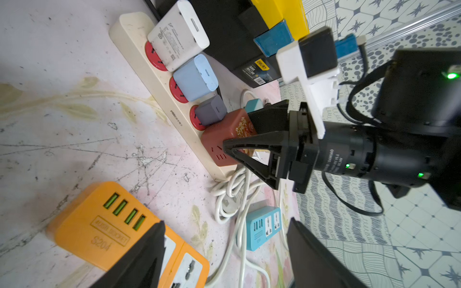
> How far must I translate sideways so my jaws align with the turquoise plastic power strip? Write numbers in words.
three inches right
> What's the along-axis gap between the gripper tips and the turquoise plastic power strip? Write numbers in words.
six inches
